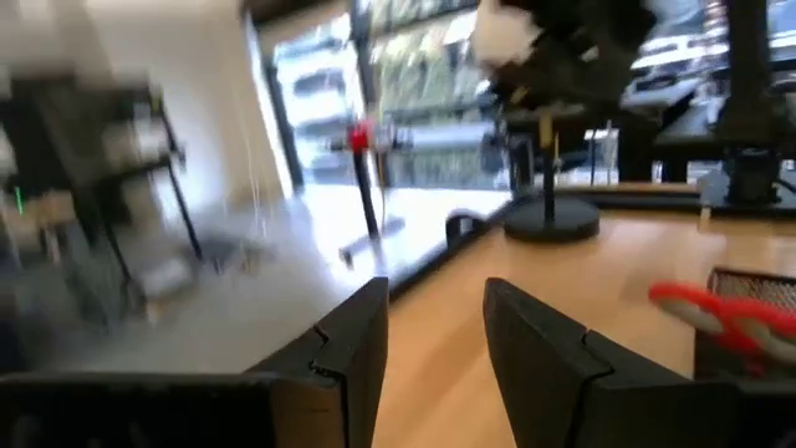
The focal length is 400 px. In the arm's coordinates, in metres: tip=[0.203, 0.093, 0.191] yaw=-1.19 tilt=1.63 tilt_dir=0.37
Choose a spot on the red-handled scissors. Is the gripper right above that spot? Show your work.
Red-handled scissors: at (750, 325)
Spot straight below the gripper: below the image
Offset right in the image ≈ 0.150 m
Offset up in the image ≈ 0.074 m
Image right, in the arm's axes = (cos(yaw), sin(yaw)) = (cos(-1.19), sin(-1.19)) = (0.372, -0.928)
Image up, in the arm's axes = (-sin(yaw), cos(yaw)) = (0.928, 0.372)
Move = offset right * image right + offset up * image up = 0.150 * (0.372, -0.928) + 0.074 * (0.928, 0.372) = (0.124, -0.112) m
Goal = tip + move = (0.203, 0.093) + (0.124, -0.112) = (0.327, -0.019) m
Length of the move = sqrt(0.124^2 + (-0.112)^2) = 0.167 m
Lined up (within 0.02 m)? 0.167 >= 0.02, so no
